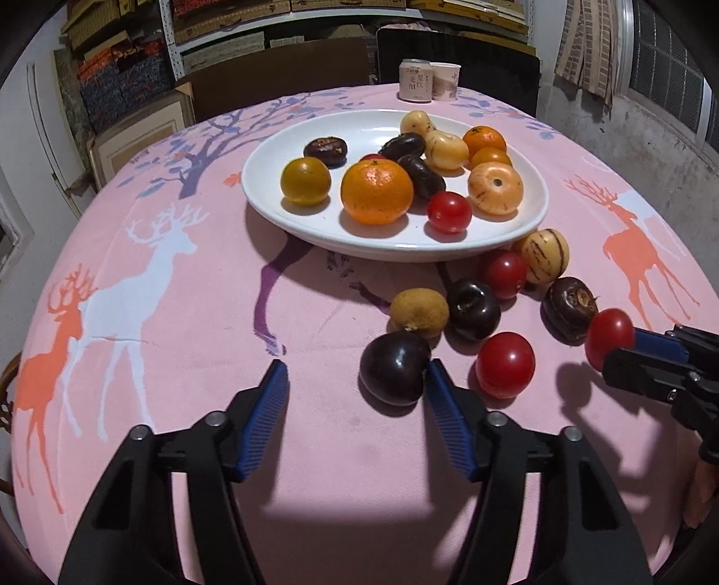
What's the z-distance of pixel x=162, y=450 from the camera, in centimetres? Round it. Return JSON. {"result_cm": 6}
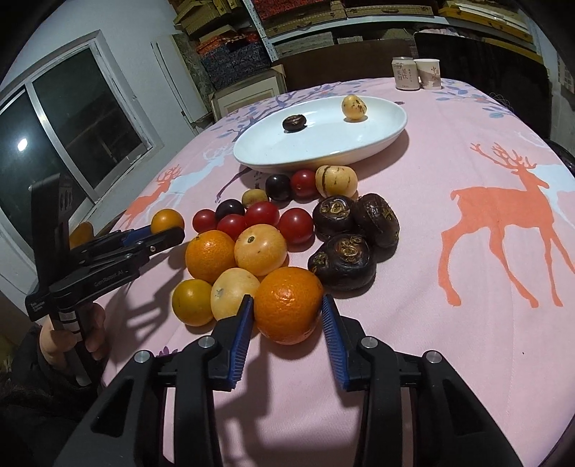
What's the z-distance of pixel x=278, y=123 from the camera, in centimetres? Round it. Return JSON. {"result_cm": 37}
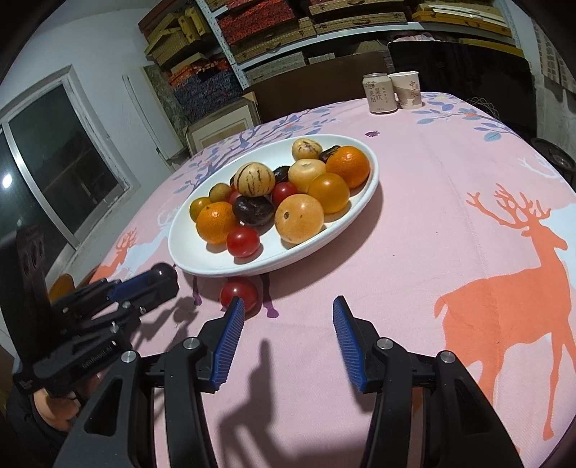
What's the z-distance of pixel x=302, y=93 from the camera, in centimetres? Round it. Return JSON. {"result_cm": 110}
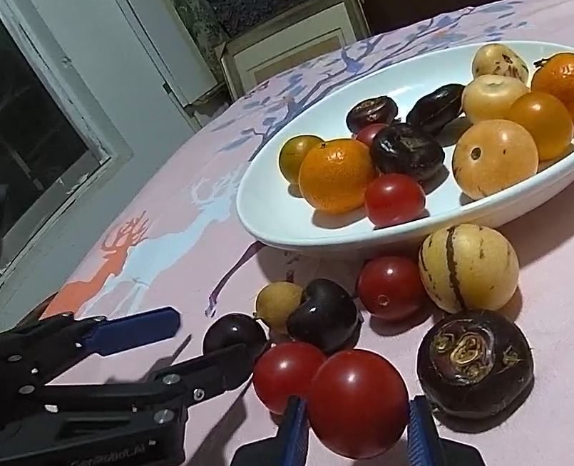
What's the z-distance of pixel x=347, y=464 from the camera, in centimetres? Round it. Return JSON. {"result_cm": 14}
